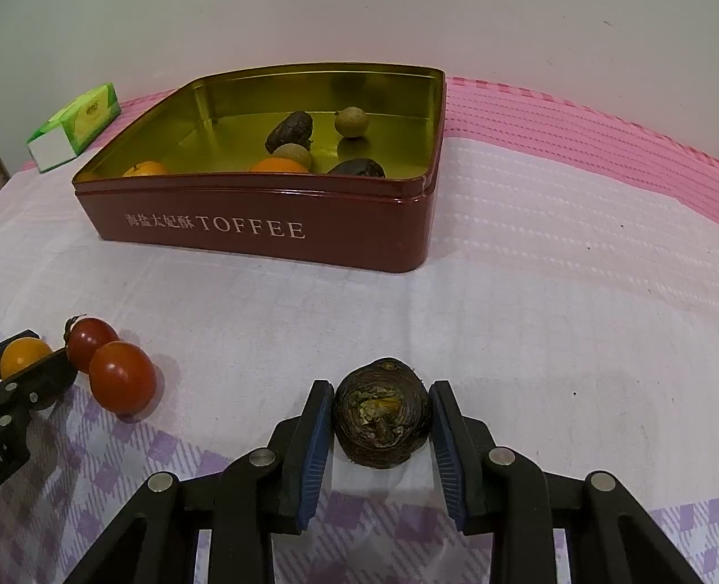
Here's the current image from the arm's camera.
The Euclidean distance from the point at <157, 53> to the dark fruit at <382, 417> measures 56.6 centimetres.
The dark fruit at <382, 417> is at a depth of 9.9 centimetres.
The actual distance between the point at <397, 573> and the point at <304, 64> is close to 33.2 centimetres.
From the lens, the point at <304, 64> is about 24.5 centimetres away.
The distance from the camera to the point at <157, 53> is 35.7 centimetres.
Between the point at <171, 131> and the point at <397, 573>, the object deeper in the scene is the point at <171, 131>.
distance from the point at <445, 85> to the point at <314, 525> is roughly 25.0 centimetres
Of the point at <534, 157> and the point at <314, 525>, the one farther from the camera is the point at <534, 157>.
